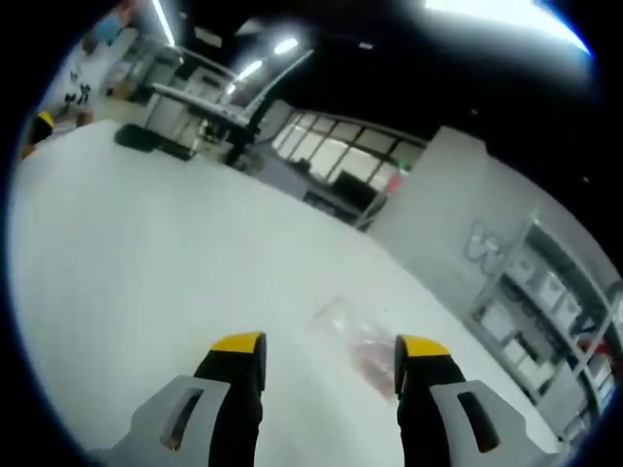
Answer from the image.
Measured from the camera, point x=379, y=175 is 3.35 m away.
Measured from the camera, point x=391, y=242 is 2.45 m away.
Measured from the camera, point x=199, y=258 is 0.17 m away.
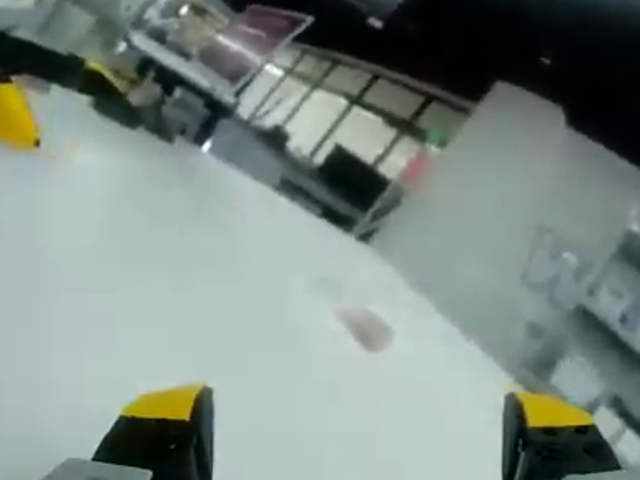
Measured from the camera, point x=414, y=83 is 3.82 m away.
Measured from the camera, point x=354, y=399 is 0.30 m away.
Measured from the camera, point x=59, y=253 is 0.19 m away.
